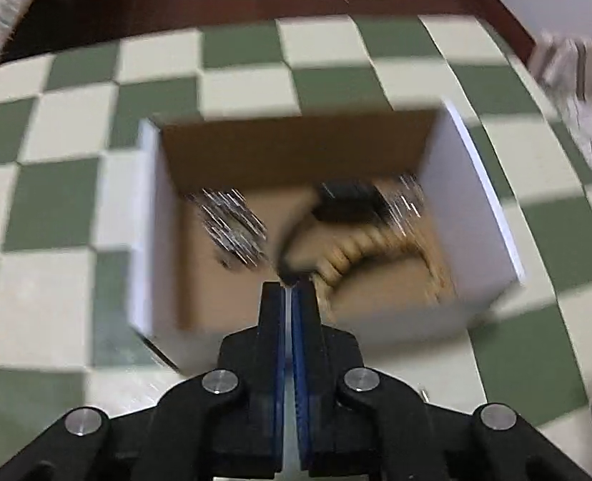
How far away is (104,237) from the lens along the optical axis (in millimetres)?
270

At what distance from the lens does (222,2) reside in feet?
3.688

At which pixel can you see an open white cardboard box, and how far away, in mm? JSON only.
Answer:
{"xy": [473, 194], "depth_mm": 228}

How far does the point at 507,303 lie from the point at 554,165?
0.141 m

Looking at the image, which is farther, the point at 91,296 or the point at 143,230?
the point at 91,296

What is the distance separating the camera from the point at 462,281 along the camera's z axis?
252 mm

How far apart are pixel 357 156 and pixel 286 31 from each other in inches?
7.12

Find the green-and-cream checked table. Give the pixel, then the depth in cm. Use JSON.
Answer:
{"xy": [51, 222], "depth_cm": 27.1}

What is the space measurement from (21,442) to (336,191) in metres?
0.245

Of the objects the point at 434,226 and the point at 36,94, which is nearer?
the point at 434,226

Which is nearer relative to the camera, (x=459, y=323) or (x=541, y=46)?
(x=459, y=323)

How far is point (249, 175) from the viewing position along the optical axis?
0.904ft

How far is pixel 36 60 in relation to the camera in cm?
35.1

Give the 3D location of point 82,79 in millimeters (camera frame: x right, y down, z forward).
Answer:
(-191, -139, 339)

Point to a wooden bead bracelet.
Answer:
[352,257]

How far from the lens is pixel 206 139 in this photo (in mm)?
242

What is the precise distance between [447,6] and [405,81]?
1094 millimetres

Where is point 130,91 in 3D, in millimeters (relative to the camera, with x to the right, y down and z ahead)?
(-139, -122, 333)

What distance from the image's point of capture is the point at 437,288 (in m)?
0.260

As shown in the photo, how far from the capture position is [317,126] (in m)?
0.246

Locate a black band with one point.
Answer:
(344, 194)
